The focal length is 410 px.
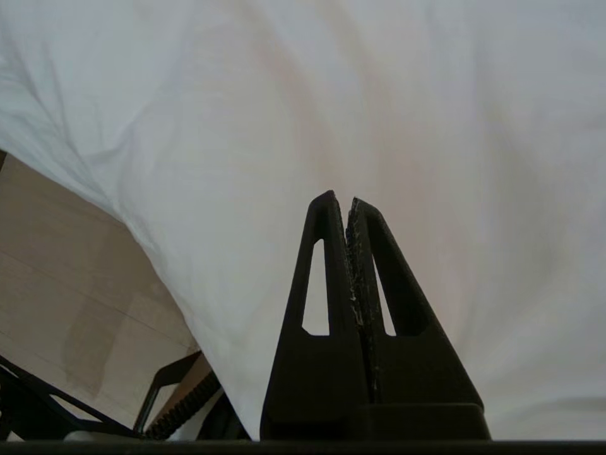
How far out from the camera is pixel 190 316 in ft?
0.753

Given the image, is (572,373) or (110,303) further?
(110,303)

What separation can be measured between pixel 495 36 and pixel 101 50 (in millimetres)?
226

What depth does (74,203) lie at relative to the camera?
3.721 ft

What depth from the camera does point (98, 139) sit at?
23.7cm

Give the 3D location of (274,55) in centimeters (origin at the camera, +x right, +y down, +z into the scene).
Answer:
(-1.6, -9.7, 23.0)

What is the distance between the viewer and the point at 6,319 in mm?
1120

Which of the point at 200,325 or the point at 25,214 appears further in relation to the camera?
the point at 25,214

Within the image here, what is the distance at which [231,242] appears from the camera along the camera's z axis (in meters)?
0.215

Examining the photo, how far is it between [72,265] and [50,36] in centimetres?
99.3

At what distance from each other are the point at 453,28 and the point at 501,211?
112mm

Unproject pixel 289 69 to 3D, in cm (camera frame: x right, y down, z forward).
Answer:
(-0.8, -8.9, 22.9)

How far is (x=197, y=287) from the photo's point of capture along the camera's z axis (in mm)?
224

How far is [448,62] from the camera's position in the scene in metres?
0.233

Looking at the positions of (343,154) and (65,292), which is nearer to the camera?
(343,154)

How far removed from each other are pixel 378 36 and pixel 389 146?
0.228ft

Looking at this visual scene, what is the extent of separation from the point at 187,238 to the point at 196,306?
0.038 meters

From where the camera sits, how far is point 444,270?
0.682 feet

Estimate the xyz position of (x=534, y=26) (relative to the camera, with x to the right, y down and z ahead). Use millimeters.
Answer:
(131, -114, 224)

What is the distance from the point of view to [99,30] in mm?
237

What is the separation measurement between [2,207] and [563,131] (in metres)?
1.413
